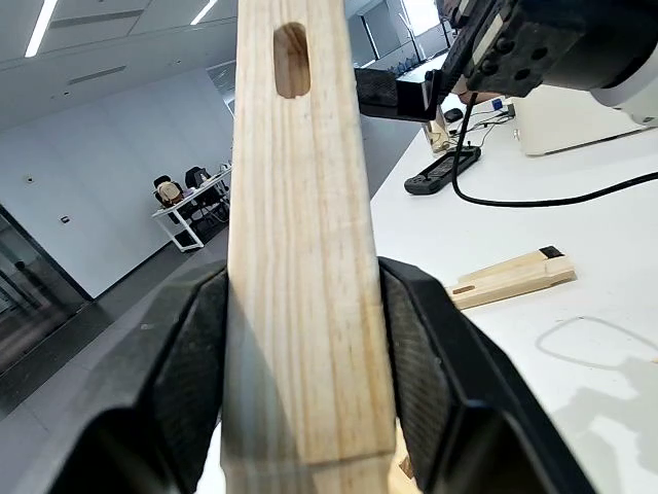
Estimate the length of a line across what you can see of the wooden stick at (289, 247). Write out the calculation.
Actual span ≈ 4.0 cm
Edges: (229, 247), (373, 247)
Apparent span = 373 − 229 = 144 px
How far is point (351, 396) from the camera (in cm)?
7.3
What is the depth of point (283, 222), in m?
0.089
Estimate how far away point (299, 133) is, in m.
0.097
